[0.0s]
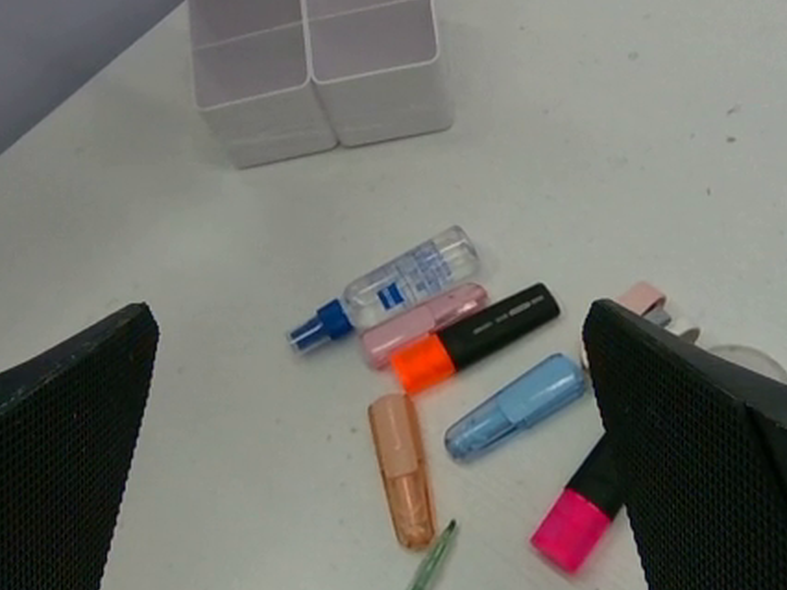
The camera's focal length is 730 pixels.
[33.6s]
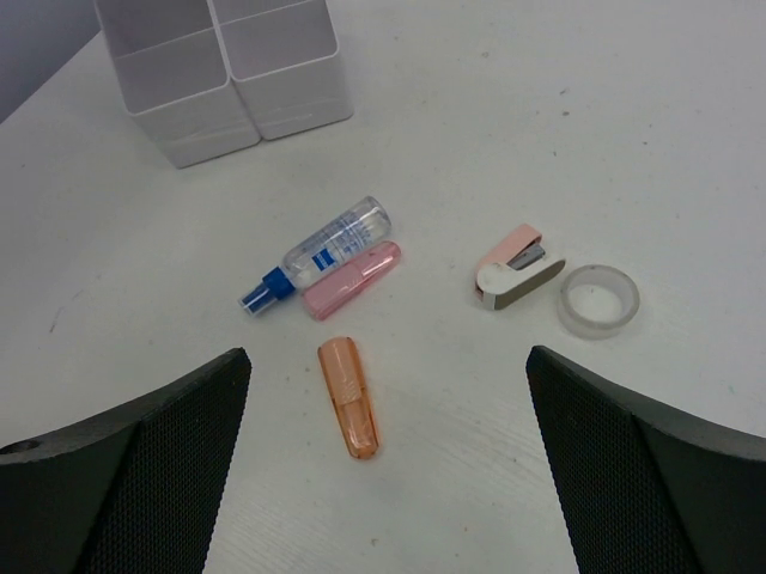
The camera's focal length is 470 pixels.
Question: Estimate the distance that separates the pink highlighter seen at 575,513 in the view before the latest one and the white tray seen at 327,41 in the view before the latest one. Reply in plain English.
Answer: ~0.358 m

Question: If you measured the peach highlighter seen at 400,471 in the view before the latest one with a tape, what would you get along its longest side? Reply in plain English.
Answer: About 0.083 m.

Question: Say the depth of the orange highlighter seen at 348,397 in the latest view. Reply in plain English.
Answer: It's 0.317 m away.

